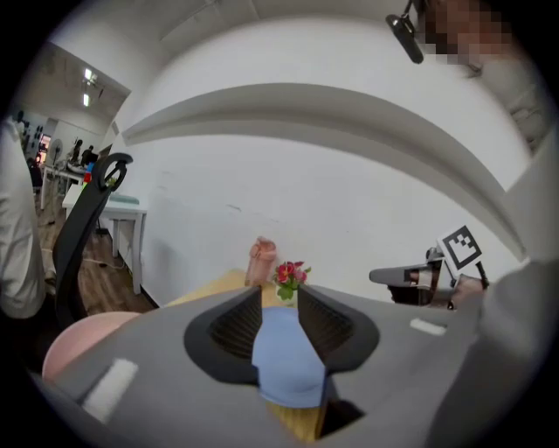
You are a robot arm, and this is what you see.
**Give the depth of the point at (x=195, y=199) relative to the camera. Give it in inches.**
23.3 in

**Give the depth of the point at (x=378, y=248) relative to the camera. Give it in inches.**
16.1 in

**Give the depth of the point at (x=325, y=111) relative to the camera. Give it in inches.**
16.9 in

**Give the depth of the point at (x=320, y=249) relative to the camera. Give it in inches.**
17.9 in

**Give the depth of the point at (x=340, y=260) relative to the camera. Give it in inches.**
17.2 in

